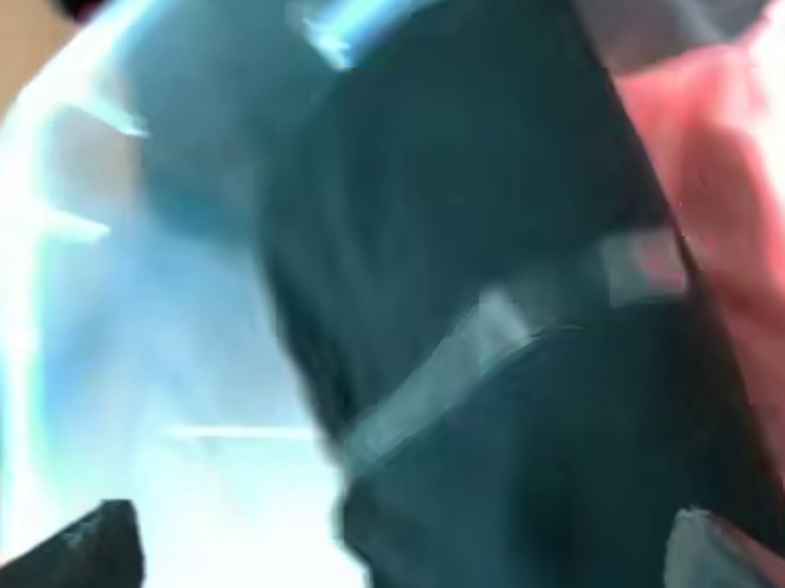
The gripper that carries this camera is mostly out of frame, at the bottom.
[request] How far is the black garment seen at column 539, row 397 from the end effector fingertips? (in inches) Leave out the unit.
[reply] 1.9
